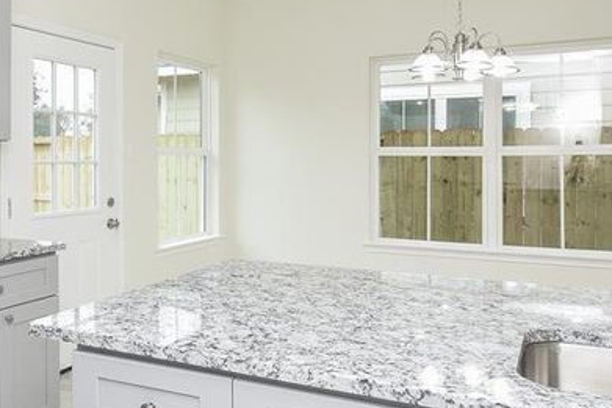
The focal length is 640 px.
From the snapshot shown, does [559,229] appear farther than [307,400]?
Yes

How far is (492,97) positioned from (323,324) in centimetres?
370

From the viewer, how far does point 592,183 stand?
467cm

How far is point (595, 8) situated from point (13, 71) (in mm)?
3767

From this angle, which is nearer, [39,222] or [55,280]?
[55,280]

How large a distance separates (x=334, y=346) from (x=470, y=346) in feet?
0.95

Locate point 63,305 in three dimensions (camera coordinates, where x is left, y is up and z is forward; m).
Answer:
(1.45, -0.60, 3.76)

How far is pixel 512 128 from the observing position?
4846 mm

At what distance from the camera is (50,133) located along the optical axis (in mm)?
3597

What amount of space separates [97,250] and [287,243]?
185 cm

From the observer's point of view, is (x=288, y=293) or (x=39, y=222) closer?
(x=288, y=293)

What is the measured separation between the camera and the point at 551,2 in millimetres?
4540

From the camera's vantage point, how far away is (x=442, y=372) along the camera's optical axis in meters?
1.26

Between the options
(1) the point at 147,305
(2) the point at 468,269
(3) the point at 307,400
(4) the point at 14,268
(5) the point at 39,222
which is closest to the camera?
(3) the point at 307,400

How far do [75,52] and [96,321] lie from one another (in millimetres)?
2687

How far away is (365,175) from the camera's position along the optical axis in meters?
5.16

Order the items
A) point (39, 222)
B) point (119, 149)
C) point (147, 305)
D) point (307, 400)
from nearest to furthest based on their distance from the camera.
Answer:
point (307, 400) → point (147, 305) → point (39, 222) → point (119, 149)

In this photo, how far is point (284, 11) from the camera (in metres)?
5.33

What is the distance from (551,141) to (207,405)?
3.99 meters

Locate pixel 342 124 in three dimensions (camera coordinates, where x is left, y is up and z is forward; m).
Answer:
(-0.28, 0.66, 5.22)

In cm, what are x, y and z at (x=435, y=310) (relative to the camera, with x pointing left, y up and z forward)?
(-33, -27, 175)

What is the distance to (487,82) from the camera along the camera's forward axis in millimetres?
4857

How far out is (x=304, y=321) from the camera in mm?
1599
